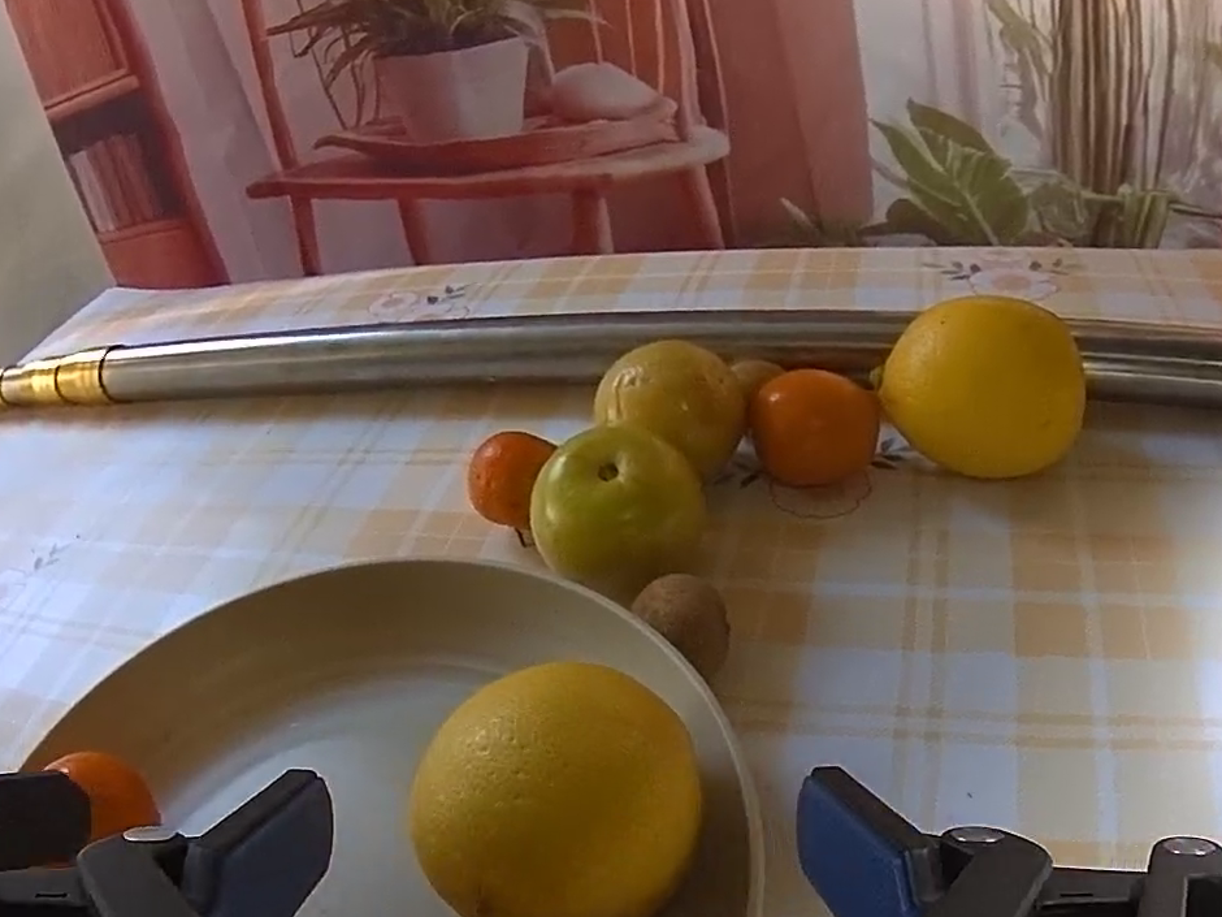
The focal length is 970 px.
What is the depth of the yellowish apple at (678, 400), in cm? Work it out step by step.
True size: about 4.5 cm
Endpoints: (611, 365), (742, 434)
Size in the image = sqrt((742 - 611)^2 + (434 - 365)^2) = 148 px
Distance = focal length * true size / size in the image = 970 * 4.5 / 148 = 29.5 cm
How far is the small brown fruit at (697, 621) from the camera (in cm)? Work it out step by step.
True size: about 2.6 cm
Endpoints: (653, 581), (728, 650)
Size in the image = sqrt((728 - 653)^2 + (650 - 581)^2) = 102 px
Distance = focal length * true size / size in the image = 970 * 2.6 / 102 = 24.7 cm
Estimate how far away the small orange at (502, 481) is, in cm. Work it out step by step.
True size: about 2.9 cm
Endpoints: (489, 521), (520, 430)
Size in the image = sqrt((520 - 489)^2 + (521 - 430)^2) = 96 px
Distance = focal length * true size / size in the image = 970 * 2.9 / 96 = 29.3 cm
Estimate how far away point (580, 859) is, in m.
0.12
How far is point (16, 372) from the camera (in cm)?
48.4
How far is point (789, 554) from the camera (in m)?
0.28
